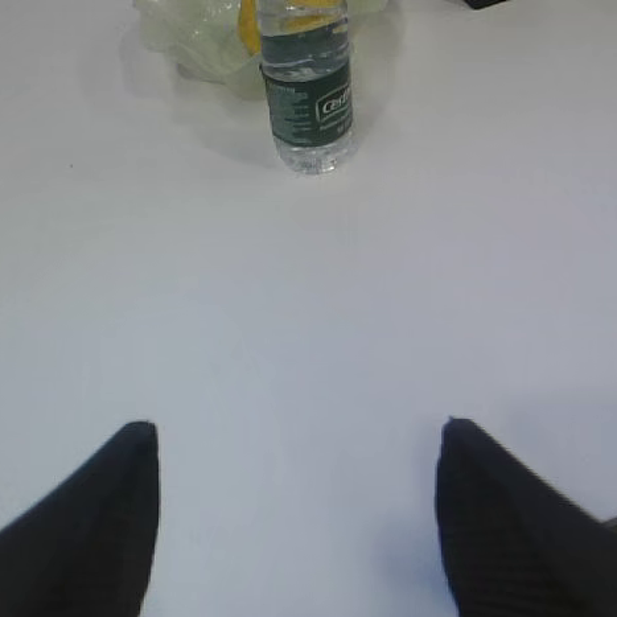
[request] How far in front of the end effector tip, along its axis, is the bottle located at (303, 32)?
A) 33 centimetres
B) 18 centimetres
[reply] A
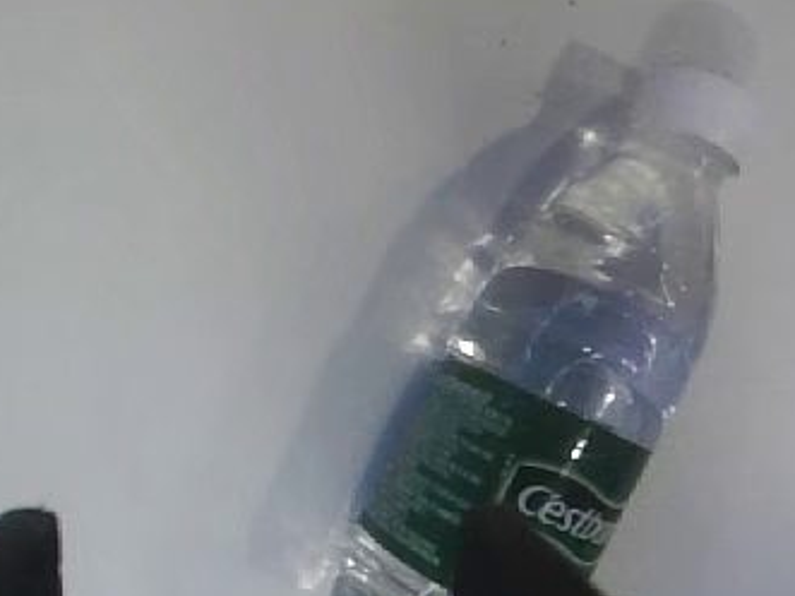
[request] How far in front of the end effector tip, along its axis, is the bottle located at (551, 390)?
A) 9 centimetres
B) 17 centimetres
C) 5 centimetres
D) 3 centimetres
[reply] B
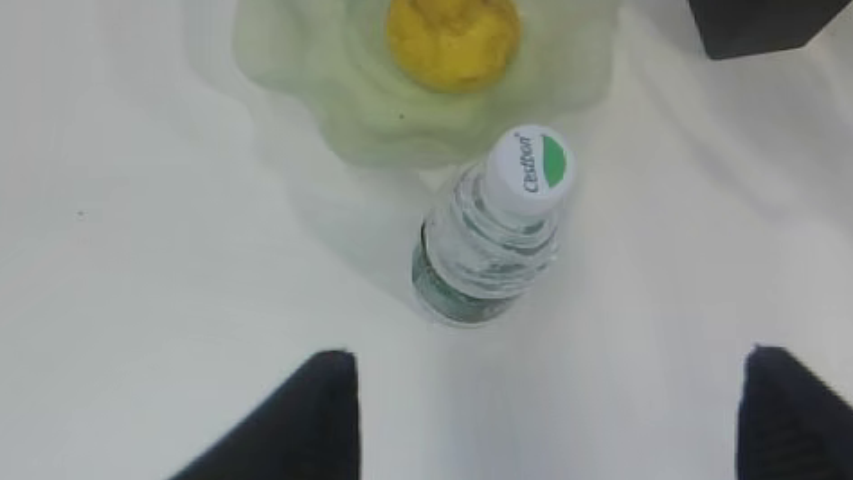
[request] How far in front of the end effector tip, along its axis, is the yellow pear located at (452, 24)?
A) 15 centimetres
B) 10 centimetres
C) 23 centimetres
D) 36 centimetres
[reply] D
